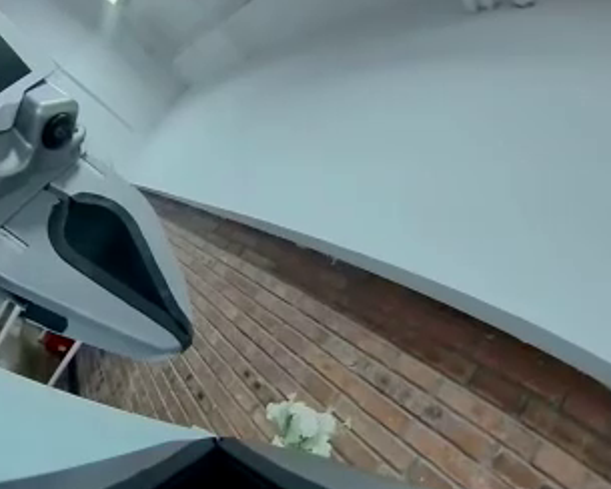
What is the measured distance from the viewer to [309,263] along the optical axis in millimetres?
1050

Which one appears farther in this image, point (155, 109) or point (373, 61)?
point (155, 109)

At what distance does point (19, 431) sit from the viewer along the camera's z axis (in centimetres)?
28.2

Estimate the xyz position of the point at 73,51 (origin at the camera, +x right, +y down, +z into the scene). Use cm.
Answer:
(-254.8, -247.0, 274.2)

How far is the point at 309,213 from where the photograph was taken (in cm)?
98.6

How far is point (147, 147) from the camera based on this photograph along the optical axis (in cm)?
312.2

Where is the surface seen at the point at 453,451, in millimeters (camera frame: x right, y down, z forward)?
(327, 401, 537)

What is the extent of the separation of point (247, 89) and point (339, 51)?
2.564ft

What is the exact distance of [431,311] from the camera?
2.467ft

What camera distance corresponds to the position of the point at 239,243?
1335 millimetres

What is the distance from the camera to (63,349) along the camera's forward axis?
5.272ft

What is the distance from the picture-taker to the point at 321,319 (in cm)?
89.4

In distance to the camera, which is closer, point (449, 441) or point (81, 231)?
point (81, 231)

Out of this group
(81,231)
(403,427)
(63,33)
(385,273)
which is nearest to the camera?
(81,231)

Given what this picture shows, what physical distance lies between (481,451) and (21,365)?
2.30m

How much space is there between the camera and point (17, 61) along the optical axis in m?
0.09

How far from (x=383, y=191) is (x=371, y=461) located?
0.68 meters

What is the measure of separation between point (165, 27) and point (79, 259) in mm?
3955

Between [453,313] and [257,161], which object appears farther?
[257,161]

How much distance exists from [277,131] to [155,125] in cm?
295.4

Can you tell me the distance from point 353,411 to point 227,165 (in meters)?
1.30

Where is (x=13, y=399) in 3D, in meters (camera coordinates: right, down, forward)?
(-0.494, 0.258, 0.324)

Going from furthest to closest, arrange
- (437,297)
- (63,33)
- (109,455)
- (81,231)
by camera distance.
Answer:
(63,33) > (437,297) > (109,455) > (81,231)
